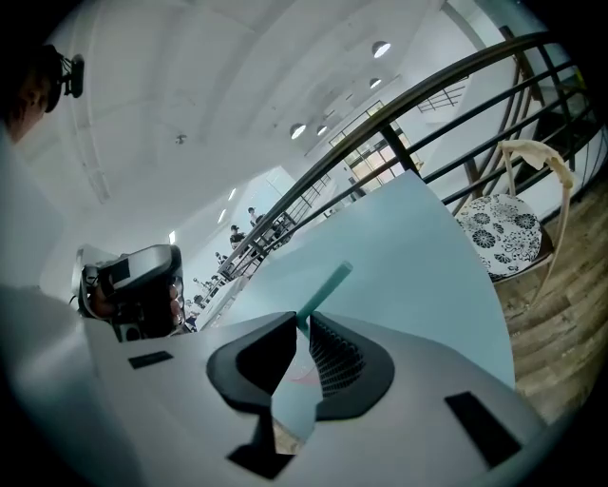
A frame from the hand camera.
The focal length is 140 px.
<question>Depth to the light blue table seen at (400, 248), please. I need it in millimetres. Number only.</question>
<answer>294</answer>
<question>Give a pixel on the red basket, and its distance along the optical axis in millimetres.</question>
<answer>Not found.</answer>
